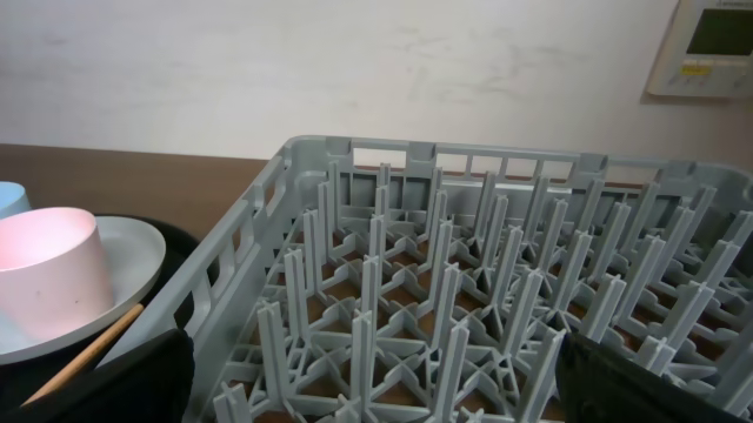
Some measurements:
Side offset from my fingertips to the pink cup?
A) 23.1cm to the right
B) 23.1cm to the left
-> B
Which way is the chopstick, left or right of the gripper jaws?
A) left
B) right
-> A
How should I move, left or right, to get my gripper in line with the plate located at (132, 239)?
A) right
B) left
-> B
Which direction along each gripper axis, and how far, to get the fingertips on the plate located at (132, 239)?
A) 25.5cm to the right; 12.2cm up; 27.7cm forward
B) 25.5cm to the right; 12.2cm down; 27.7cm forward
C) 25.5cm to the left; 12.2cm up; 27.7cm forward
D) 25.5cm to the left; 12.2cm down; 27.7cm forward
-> D
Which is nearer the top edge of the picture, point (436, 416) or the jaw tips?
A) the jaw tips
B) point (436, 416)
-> A
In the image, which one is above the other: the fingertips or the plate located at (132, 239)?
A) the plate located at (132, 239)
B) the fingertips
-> A
